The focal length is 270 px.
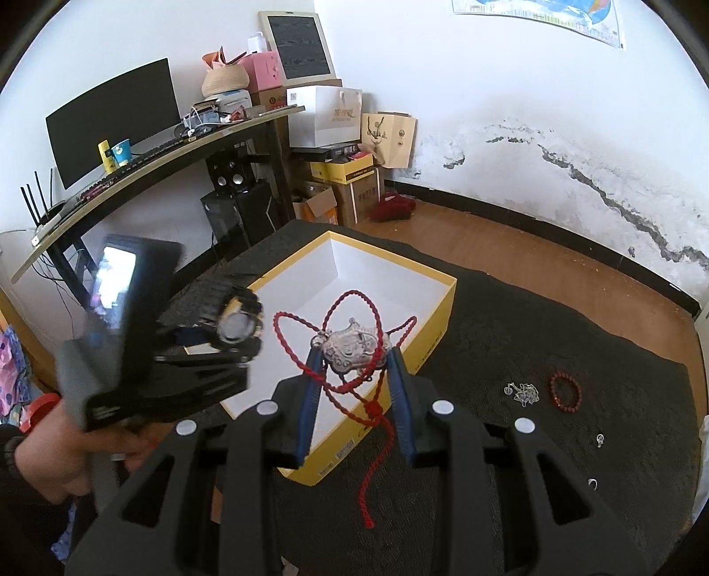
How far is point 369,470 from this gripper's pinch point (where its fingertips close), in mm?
232

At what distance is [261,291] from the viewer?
0.404 metres

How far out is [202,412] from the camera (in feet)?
1.128

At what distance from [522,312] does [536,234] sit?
124.6 cm

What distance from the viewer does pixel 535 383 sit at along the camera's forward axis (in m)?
0.323

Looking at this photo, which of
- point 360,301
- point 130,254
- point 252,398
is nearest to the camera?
point 130,254

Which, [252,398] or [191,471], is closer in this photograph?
[191,471]

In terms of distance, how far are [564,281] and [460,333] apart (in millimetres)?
1098

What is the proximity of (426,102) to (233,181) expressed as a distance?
1152 mm

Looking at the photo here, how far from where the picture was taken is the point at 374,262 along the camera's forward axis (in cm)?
43.8

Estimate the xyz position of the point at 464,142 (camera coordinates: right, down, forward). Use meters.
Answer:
(0.616, -0.848, 1.302)

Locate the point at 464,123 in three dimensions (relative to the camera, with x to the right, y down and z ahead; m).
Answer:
(0.602, -0.935, 1.224)

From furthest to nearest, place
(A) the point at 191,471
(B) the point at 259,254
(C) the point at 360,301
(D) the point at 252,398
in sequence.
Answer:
(B) the point at 259,254
(C) the point at 360,301
(D) the point at 252,398
(A) the point at 191,471

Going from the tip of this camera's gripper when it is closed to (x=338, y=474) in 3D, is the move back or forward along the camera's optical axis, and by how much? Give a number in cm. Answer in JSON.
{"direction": "forward", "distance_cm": 14.7}

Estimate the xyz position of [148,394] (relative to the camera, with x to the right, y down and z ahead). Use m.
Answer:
(-0.113, 0.056, 0.107)

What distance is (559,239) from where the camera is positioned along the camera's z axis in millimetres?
1244

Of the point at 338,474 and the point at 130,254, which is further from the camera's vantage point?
the point at 338,474

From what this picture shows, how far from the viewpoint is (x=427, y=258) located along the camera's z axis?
0.569 m

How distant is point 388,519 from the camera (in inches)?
8.97

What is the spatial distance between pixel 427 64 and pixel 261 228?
4.239 feet

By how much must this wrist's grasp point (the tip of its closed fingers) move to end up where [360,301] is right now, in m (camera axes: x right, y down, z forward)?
(0.007, -0.016, 0.354)

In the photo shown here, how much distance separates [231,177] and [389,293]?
98.8 centimetres

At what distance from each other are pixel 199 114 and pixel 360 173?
0.878 metres

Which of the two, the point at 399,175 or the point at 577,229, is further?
the point at 399,175

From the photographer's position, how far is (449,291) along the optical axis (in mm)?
335

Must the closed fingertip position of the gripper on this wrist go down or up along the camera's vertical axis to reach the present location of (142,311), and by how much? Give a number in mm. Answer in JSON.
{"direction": "up", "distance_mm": 26}

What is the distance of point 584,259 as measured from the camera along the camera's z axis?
1.149 meters
